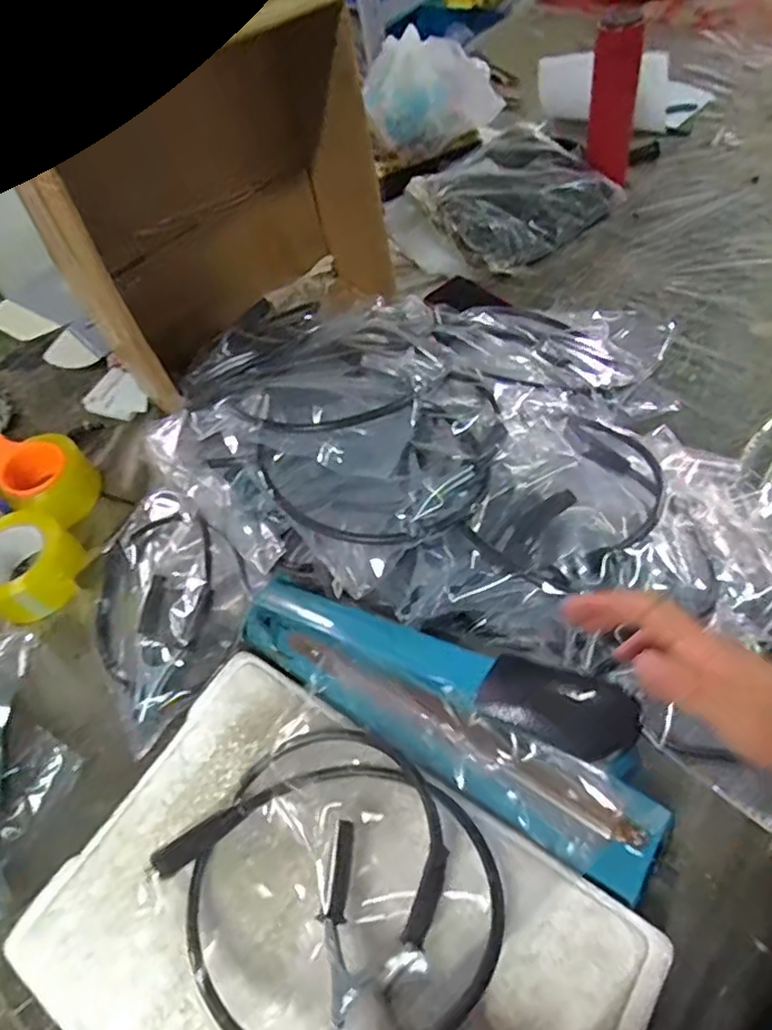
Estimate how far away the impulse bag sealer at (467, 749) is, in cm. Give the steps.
Edges: (269, 581), (663, 844)
Physical size: about 39.4 cm
Size in the image = sqrt((663 - 269)^2 + (844 - 581)^2) = 474 px
Focal length: about 650 px
Distance = focal length * physical size / size in the image = 650 * 39.4 / 474 = 54.0 cm
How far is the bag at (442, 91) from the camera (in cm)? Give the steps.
Edges: (370, 129), (488, 65)
Physical size: about 22.4 cm
Size in the image = sqrt((488 - 370)^2 + (129 - 65)^2) = 134 px
Distance = focal length * physical size / size in the image = 650 * 22.4 / 134 = 108.7 cm
